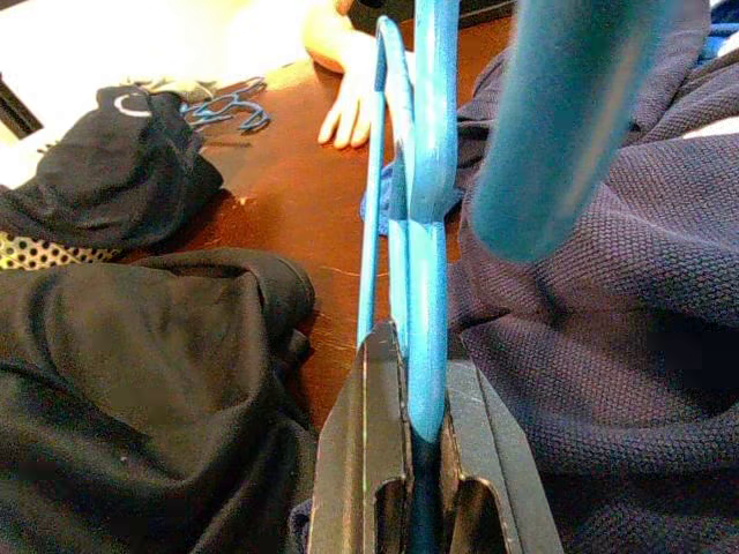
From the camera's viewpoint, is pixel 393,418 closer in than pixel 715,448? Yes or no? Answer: Yes.
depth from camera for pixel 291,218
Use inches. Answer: About 14.5 inches.
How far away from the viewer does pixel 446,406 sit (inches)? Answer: Roughly 2.9 inches.
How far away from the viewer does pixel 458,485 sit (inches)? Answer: About 2.6 inches from the camera.
